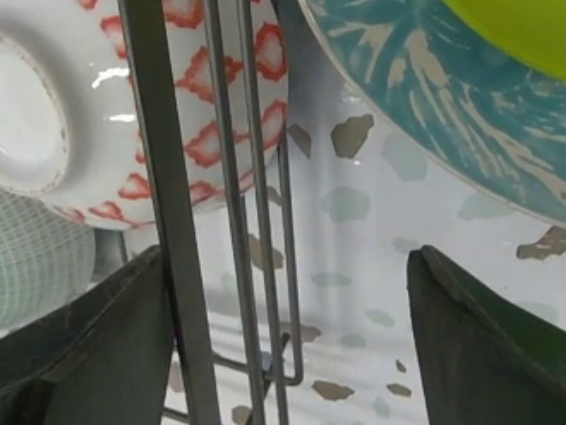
Is the spot at pixel 433,335 set back farther from the camera than the spot at pixel 225,52? (Y/N) N
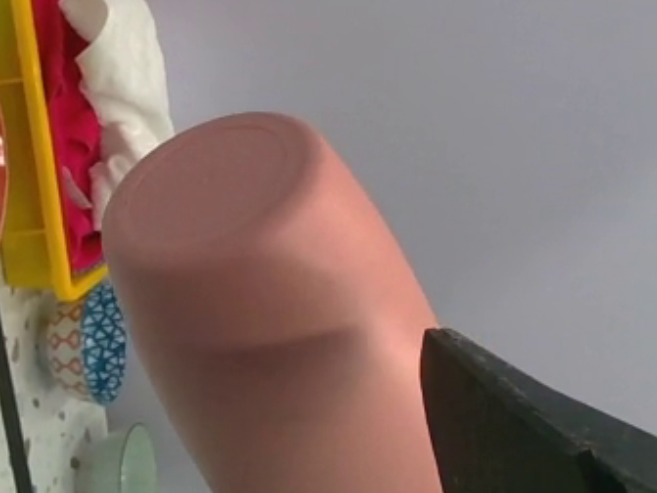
Is the spot at pixel 515,243 set back farther from the camera than the spot at pixel 229,360? (Y/N) Y
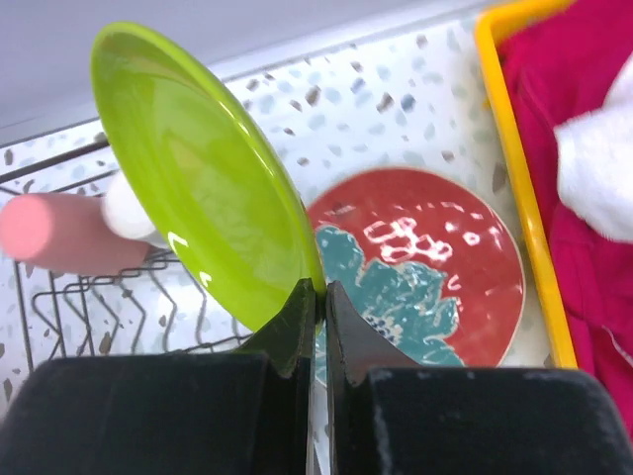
Is the spot at pixel 446,190 set back farther from the camera than the spot at pixel 601,333? (Y/N) Y
